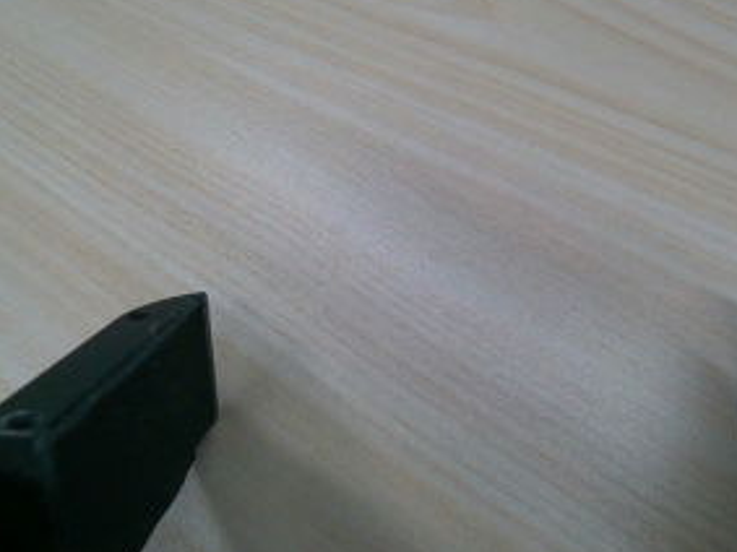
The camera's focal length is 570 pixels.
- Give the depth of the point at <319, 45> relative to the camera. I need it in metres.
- About 0.141 metres.
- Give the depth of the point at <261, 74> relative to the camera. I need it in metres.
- About 0.138 metres.
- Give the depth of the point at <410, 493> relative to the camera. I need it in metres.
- About 0.093 metres.
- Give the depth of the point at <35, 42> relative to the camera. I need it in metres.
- About 0.149 metres.
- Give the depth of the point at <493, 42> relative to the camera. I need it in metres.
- About 0.138 metres.
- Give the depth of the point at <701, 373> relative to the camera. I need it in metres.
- About 0.097 metres.
